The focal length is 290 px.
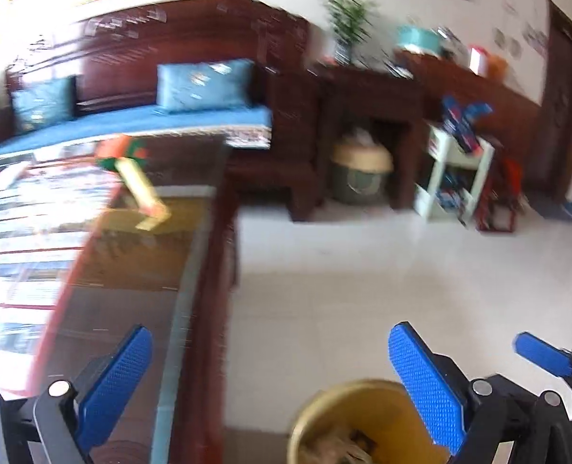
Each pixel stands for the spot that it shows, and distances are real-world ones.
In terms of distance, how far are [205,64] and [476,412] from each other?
1.683 metres

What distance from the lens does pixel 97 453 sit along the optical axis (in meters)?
0.120

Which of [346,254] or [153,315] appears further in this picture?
[346,254]

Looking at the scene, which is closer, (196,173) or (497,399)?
(497,399)

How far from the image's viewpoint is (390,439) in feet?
1.535

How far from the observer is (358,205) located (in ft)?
5.021

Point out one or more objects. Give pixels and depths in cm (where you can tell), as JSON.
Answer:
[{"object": "yellow trash bin", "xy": [370, 456], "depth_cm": 47.6}, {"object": "lidded basket", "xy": [360, 169], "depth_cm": 139.2}, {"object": "white shelf", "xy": [455, 178], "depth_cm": 147.0}, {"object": "dark wooden glass-topped table", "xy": [116, 288]}, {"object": "crumpled clear plastic bag", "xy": [331, 448]}]

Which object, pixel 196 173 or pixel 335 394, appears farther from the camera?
pixel 196 173

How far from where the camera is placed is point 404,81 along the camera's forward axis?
119.0 cm

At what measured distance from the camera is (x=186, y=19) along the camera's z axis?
1270mm

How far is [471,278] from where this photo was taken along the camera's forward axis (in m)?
1.108

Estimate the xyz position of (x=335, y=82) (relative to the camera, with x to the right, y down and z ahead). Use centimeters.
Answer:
(22.1, -65.6, 115.7)

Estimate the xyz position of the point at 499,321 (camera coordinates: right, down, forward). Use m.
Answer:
(0.849, 0.340, 0.897)

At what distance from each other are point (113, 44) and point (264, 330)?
1763mm

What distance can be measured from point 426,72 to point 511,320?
50.13 inches

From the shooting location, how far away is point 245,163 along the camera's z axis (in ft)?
3.887

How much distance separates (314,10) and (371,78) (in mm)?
644

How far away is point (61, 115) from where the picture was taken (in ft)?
4.288
